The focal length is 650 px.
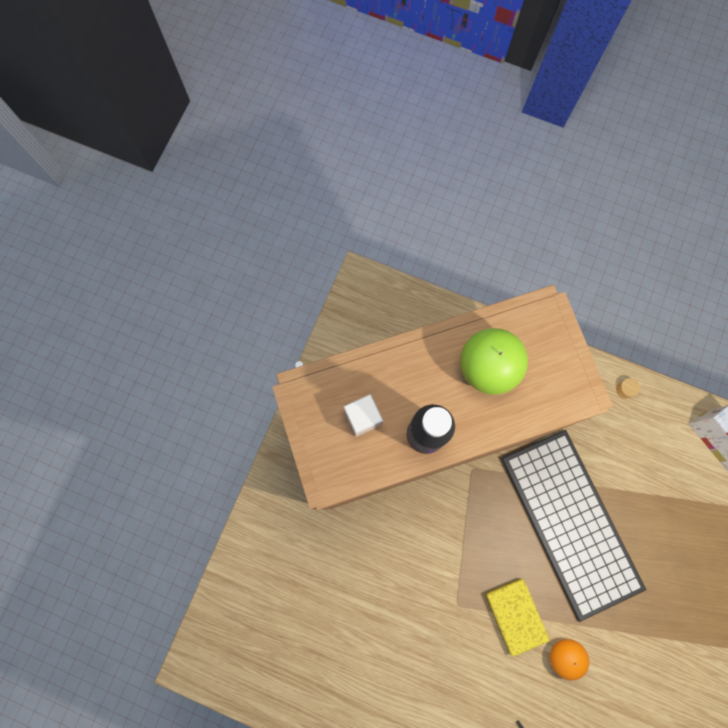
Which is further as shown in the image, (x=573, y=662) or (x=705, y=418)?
(x=705, y=418)

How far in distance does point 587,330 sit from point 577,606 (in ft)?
3.547

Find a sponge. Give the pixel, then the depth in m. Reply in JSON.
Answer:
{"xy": [517, 616], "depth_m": 1.096}

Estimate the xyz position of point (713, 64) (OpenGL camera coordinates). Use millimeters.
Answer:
(1181, 1013, -2207)

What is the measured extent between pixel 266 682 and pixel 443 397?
2.038ft

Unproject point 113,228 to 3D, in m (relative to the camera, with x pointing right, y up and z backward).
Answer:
(-0.794, 0.428, -2.067)

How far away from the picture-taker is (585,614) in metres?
1.107

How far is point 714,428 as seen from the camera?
3.693 ft

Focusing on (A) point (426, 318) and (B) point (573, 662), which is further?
(A) point (426, 318)

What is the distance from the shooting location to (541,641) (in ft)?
3.568

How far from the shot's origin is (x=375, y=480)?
803 millimetres

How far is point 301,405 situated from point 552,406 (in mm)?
317

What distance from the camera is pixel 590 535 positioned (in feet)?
3.724

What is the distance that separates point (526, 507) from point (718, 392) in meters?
1.146

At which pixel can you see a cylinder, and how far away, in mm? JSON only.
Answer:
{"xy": [627, 388], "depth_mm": 1181}

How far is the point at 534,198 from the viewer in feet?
6.882

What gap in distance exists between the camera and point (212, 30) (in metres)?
2.225

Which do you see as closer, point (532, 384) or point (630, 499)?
point (532, 384)

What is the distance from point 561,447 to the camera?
1168 mm
